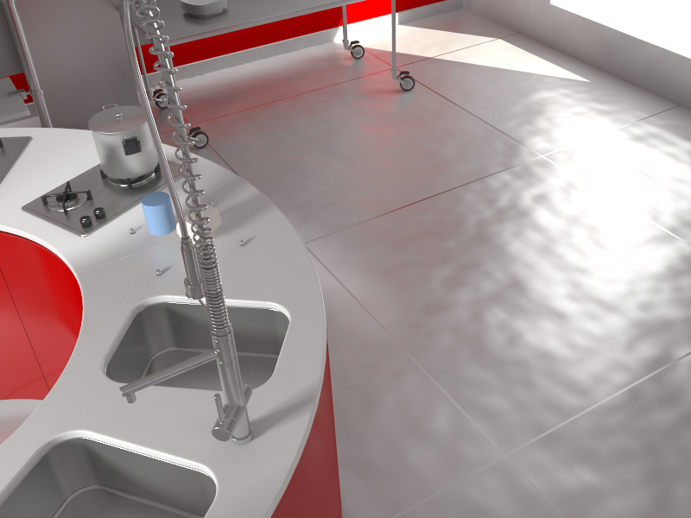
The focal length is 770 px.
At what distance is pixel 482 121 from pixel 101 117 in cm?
275

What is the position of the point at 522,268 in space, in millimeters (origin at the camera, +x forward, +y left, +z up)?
(3449, -799, -41)

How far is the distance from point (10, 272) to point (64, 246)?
0.34 meters

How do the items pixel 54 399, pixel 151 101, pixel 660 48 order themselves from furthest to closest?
pixel 151 101, pixel 660 48, pixel 54 399

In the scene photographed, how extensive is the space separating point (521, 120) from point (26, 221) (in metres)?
3.12

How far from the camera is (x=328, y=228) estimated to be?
3.77 m

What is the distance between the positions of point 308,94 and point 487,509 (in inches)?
128

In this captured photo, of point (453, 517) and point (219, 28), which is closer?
point (453, 517)

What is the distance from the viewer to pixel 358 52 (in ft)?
17.7

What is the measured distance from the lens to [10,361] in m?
2.70

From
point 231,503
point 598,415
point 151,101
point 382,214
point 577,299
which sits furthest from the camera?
point 151,101

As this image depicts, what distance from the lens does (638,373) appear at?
2.90 meters

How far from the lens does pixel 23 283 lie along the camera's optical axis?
2.44 meters

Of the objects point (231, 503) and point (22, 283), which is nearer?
point (231, 503)

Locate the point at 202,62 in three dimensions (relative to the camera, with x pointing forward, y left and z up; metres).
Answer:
(5.31, 0.98, 1.35)

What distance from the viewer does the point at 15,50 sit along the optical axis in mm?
4404

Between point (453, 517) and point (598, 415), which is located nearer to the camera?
point (453, 517)

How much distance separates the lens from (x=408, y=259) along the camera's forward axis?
3541 millimetres

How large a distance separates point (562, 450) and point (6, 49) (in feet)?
12.1

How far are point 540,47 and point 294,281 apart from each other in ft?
13.4

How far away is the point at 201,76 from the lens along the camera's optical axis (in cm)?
533

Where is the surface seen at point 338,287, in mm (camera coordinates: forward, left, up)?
(3397, 32, -128)

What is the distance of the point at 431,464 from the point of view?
8.55 ft
